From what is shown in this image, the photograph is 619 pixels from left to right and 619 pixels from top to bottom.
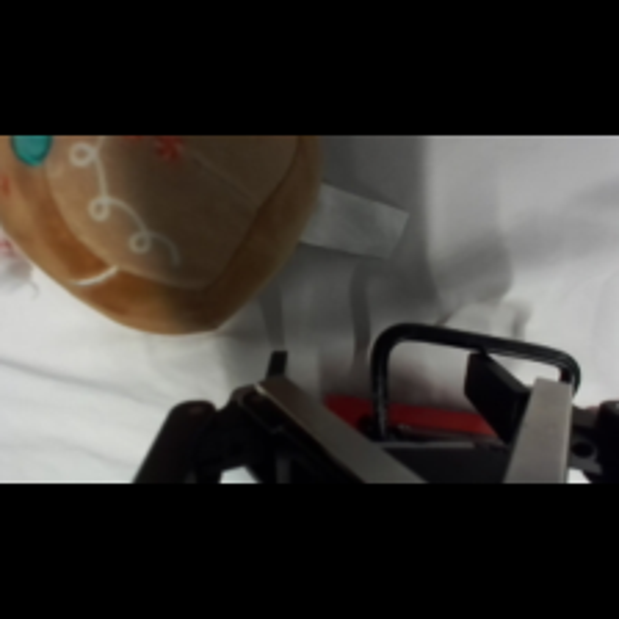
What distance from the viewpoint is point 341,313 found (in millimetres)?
187

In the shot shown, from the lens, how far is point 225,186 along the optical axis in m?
0.090

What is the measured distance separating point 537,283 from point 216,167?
0.598ft

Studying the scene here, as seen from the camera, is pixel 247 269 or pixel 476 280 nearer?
pixel 247 269

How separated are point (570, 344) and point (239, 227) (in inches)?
8.46

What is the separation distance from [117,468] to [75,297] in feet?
0.537

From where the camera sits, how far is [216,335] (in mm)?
187

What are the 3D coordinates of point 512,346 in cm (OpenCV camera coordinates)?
(9.4, 1.5, 15.6)

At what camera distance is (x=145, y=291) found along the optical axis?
100 mm

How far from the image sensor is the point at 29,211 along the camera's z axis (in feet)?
0.307

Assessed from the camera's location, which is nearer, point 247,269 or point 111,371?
point 247,269

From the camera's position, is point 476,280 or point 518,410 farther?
point 476,280

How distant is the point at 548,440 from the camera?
0.263 feet

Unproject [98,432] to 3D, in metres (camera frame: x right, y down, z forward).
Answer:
(-0.134, 0.075, 0.210)

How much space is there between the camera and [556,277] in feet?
0.611

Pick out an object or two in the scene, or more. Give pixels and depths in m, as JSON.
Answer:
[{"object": "black loop handle", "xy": [471, 341], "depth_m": 0.154}]

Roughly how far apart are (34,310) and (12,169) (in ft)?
0.363

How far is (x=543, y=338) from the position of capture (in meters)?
0.202
